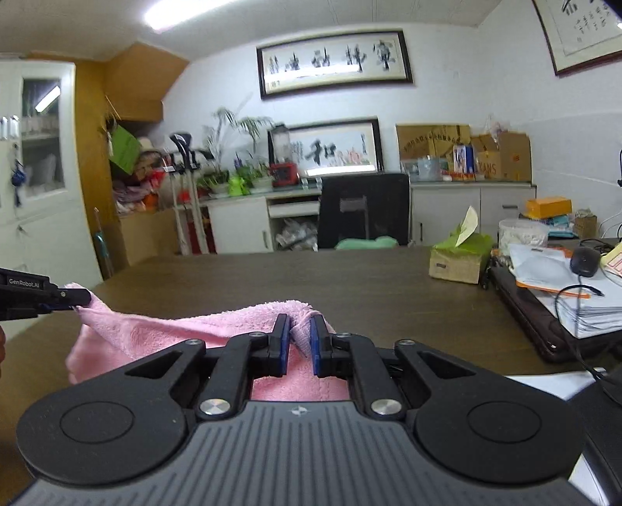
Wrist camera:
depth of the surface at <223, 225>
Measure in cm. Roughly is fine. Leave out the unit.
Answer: 187
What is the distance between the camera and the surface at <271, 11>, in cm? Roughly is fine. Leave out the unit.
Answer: 151
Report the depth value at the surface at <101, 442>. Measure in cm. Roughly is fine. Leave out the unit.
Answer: 4
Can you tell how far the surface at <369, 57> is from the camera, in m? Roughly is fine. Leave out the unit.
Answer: 1.68
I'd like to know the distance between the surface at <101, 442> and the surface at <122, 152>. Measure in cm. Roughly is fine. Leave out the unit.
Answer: 235
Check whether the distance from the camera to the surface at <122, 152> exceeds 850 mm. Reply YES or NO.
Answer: YES
